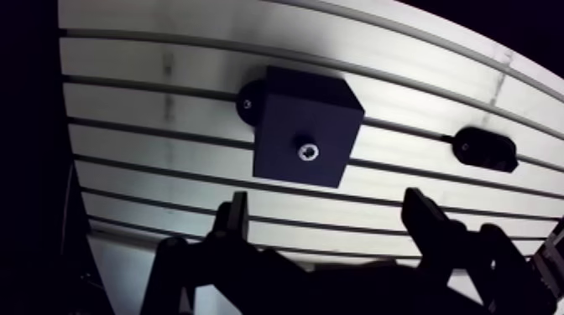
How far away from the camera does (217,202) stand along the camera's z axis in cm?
37.1

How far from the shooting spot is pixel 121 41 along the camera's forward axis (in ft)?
0.867

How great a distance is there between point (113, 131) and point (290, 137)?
199 millimetres

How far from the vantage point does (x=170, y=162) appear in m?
0.340

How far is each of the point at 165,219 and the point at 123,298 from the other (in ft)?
0.740

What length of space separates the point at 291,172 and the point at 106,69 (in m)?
0.205

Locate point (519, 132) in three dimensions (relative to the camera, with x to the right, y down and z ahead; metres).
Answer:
(0.318, -0.036, 0.317)

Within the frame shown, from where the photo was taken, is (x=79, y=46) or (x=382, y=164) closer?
(x=79, y=46)

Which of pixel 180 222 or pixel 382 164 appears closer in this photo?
pixel 382 164

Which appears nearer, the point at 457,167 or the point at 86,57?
the point at 86,57

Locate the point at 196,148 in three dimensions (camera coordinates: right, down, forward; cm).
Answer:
(-7.6, -1.3, 33.2)

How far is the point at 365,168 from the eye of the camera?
0.347 meters

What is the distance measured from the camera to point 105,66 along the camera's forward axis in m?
0.277

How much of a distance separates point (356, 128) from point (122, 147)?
0.246m

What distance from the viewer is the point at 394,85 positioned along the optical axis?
0.292 m

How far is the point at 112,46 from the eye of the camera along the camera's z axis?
10.47 inches

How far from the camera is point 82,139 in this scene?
32.3 cm

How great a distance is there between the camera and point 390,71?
0.283m

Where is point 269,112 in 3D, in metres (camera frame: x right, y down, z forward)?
(0.000, -0.035, 0.232)

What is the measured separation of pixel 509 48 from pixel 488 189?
19.8 cm

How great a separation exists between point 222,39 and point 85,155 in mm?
211
